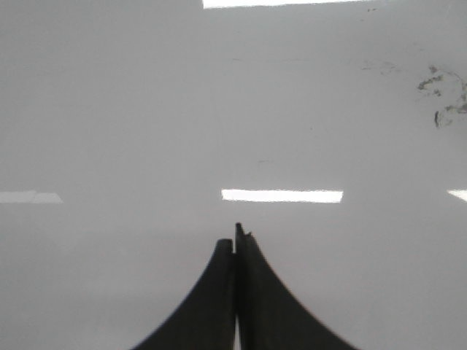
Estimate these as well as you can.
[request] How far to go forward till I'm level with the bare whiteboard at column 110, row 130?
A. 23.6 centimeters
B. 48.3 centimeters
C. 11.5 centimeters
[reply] A
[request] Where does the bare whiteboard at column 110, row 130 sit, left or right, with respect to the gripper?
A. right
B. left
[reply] B
